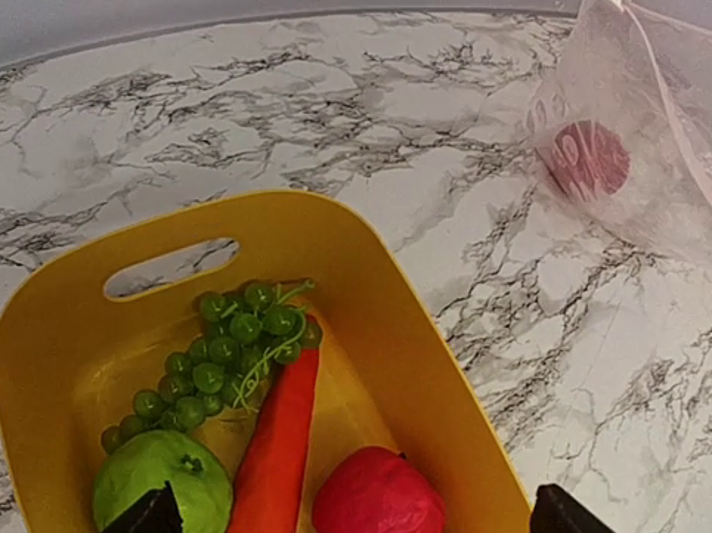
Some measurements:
If the image were mistakenly rotated a full 360 degrees, which side of centre would the yellow bin located at 76,352 land on, left or right?
=> left
Measuring sideways from the yellow bin located at 76,352, which edge of the frame, left or right, could a ruler reach in the shortest distance?
=> left
